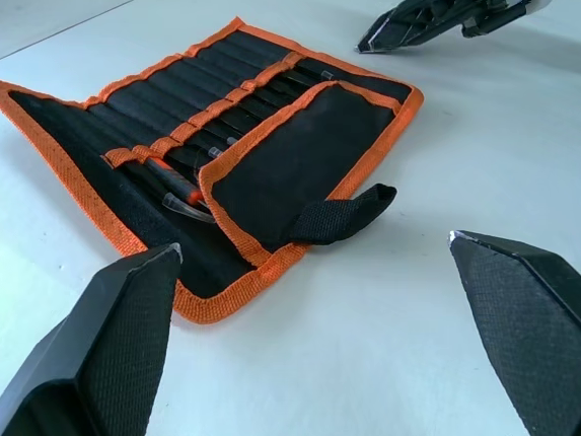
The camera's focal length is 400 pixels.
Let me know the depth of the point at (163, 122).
~9.4 in
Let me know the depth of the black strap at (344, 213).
~7.6 in
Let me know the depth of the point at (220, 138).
~9.2 in
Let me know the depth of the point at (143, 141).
~8.9 in
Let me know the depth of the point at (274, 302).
~6.9 in
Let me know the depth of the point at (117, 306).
~2.6 in
